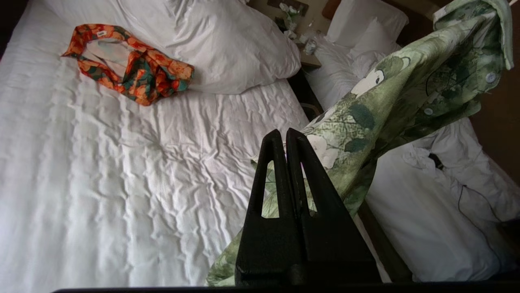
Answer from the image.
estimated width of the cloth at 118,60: 20.3 cm
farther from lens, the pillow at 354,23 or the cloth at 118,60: The pillow
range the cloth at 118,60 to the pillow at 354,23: 189.0 cm
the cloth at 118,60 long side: 41.8 cm
